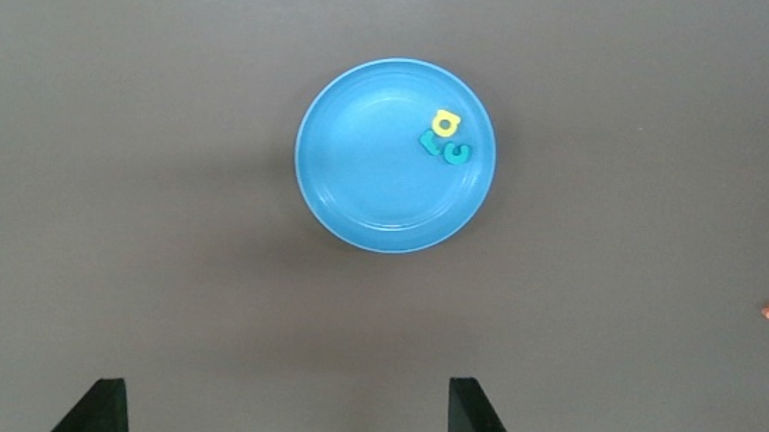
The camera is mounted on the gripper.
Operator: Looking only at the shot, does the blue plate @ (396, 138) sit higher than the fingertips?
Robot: Yes.
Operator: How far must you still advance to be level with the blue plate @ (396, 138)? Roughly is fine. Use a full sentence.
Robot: Only counting the approach direction, the blue plate @ (396, 138) is forward of the fingertip plane by 402 mm.
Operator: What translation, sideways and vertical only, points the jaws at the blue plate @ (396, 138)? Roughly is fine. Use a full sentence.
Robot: The planar move that aligns the end effector with the blue plate @ (396, 138) is 83 mm right and 73 mm up.
